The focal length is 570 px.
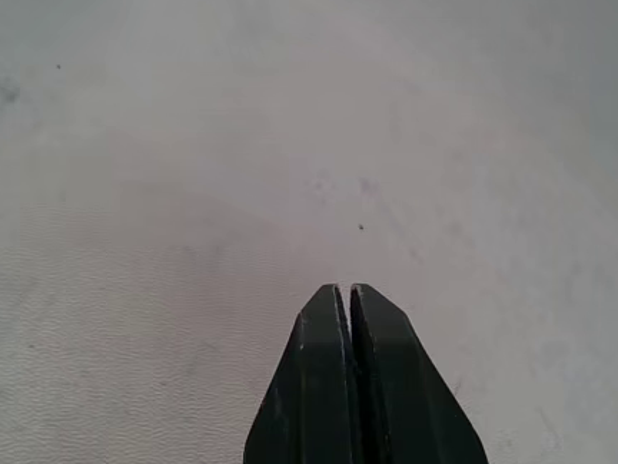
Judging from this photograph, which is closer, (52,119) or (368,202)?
(52,119)

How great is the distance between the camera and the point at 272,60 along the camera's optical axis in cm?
21.8

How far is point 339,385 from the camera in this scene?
73 millimetres

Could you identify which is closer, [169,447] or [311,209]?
[169,447]

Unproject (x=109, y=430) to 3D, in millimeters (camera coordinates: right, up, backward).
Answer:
(-47, -46, -131)

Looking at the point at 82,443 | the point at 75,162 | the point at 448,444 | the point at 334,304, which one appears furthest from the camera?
the point at 75,162

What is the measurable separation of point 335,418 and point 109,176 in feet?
0.384

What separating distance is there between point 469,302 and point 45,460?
0.478 ft

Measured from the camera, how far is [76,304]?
5.52 inches

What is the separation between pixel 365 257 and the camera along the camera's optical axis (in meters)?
0.193

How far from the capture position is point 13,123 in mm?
154

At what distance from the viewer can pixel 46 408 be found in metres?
0.126

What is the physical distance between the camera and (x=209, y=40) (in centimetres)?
20.7

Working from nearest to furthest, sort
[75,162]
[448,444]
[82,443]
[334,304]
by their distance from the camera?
1. [448,444]
2. [334,304]
3. [82,443]
4. [75,162]

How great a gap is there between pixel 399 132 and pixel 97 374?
15.3 cm

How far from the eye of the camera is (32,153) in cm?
15.3

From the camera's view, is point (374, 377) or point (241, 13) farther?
point (241, 13)

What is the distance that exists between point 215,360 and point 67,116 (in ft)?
0.275

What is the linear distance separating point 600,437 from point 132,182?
183mm

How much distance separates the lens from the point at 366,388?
0.076 m

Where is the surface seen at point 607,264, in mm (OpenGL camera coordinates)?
(134, -14, -260)

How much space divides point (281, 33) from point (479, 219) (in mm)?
111

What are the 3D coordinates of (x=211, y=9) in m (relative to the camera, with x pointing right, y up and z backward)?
(-0.038, 0.087, -0.216)
